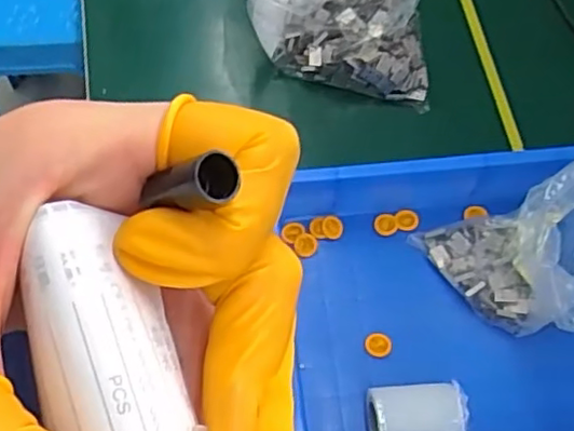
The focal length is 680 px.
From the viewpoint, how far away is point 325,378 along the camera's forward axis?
54.8 centimetres

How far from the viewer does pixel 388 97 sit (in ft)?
2.171

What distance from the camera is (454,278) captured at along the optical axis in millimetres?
572

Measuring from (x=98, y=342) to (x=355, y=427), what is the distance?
0.447 meters

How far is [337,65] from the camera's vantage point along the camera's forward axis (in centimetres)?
64.6

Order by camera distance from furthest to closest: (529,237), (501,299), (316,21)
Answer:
(316,21)
(501,299)
(529,237)

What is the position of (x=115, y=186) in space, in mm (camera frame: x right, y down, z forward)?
(-32, -6, 127)

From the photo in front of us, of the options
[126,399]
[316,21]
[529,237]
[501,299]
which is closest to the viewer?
[126,399]

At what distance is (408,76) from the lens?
2.142 feet

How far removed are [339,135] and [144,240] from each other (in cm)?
58.5

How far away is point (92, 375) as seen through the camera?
0.115 meters

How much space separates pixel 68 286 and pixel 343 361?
17.92 inches

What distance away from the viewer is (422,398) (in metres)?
0.498

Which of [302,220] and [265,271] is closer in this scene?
[265,271]

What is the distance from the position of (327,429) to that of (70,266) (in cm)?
44.9

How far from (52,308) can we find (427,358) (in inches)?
18.44

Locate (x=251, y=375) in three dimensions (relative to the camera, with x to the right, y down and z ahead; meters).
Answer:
(-0.007, 0.030, 0.126)

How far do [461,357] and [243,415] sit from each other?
0.459m

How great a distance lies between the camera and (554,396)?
21.24 inches

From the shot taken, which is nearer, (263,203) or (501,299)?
(263,203)

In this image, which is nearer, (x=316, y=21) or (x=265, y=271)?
(x=265, y=271)

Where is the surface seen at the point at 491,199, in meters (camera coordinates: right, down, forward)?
(0.177, -0.014, 0.611)

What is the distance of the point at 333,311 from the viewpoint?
568 mm
